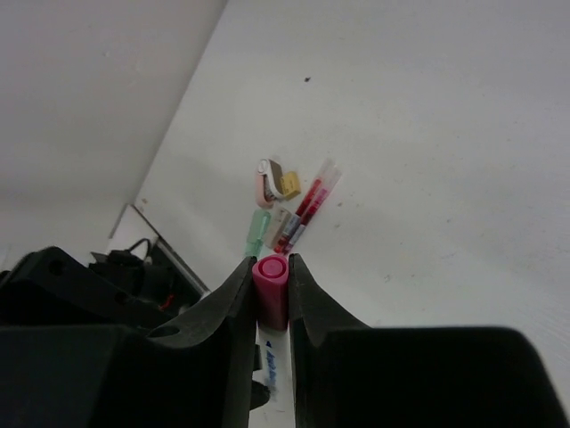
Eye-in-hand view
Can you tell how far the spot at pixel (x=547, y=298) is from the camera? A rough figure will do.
27 centimeters.

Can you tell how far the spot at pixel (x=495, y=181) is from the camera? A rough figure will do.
32 centimeters.

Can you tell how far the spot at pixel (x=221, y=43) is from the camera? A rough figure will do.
73 centimeters.

